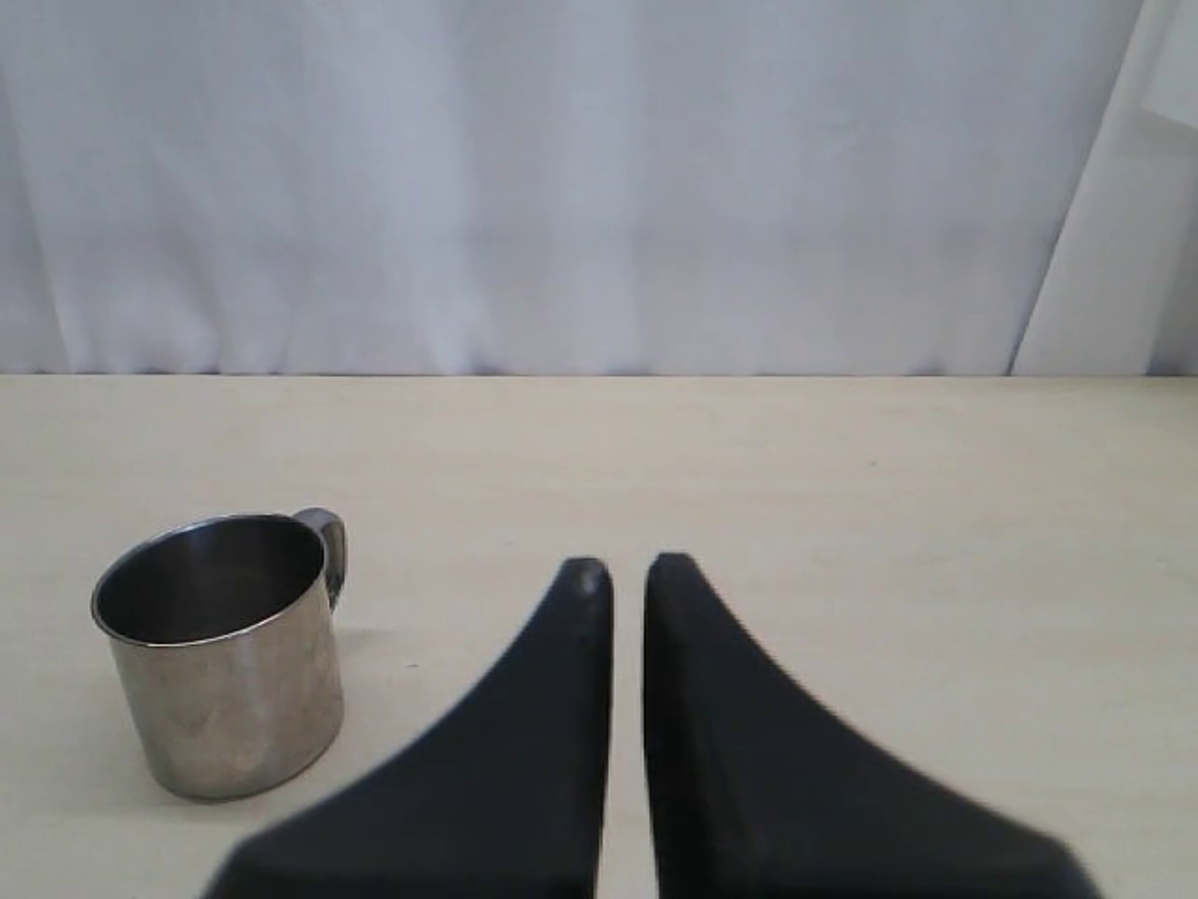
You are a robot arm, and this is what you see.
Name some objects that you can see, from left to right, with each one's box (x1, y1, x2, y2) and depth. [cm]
white curtain: [0, 0, 1140, 373]; 65.4 cm
metal mug: [92, 509, 346, 800]; 40.5 cm

